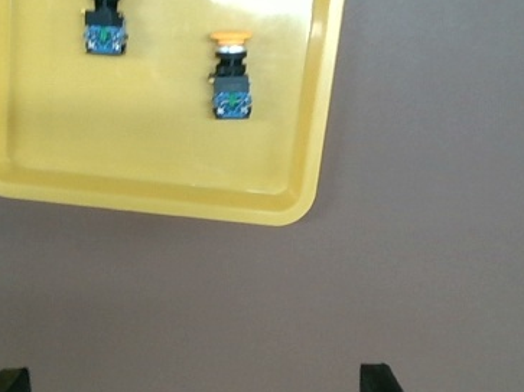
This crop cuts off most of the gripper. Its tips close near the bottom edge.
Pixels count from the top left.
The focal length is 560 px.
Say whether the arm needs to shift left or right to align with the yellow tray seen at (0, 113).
left
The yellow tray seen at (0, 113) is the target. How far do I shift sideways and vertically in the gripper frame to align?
21.1 centimeters to the left / 7.3 centimeters up
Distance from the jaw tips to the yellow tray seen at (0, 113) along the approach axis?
38.9 centimeters
